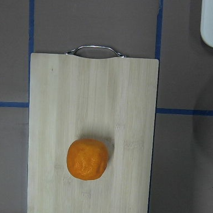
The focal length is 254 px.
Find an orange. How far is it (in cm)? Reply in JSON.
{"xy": [87, 158], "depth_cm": 43.5}
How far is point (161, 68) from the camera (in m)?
0.47
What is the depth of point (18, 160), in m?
0.51
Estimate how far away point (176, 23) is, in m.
0.46
